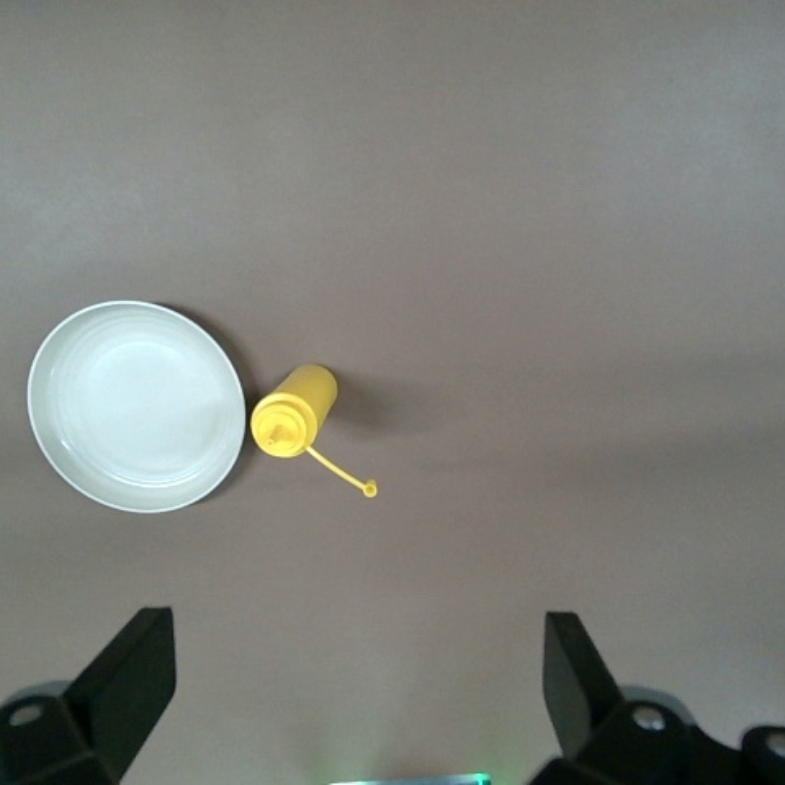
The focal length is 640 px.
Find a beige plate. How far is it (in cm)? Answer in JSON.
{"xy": [136, 406], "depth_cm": 59.0}
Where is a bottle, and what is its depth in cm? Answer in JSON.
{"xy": [295, 412], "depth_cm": 43.4}
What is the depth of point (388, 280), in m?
0.56
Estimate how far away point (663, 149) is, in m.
0.54
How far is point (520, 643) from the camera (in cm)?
64.5
